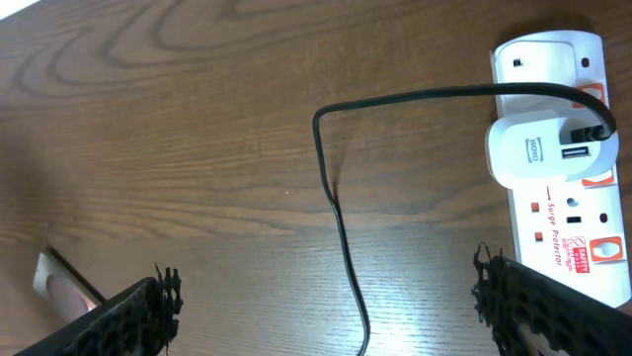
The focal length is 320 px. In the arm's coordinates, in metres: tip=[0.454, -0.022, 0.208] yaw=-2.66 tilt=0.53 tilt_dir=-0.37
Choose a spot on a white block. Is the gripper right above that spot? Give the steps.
White block: pixel (539, 147)
Going straight down, the gripper lands at: (397, 206)
Offset right in the picture ≈ 0.095 m
Offset up in the picture ≈ 0.050 m
Picture right, in the arm's axes = (cos(yaw), sin(yaw)) = (cos(-2.66), sin(-2.66)) = (-0.886, -0.463)
Picture up, in the arm's axes = (-sin(yaw), cos(yaw)) = (0.463, -0.886)
Move = offset right * picture right + offset up * picture up = 0.095 * (-0.886, -0.463) + 0.050 * (0.463, -0.886) = (-0.061, -0.088) m
New position = tip + move = (0.454, -0.022) + (-0.061, -0.088) = (0.393, -0.110) m
Length of the move = sqrt((-0.061)^2 + (-0.088)^2) = 0.107 m
Lined up (within 0.02 m)? 0.107 >= 0.02, so no
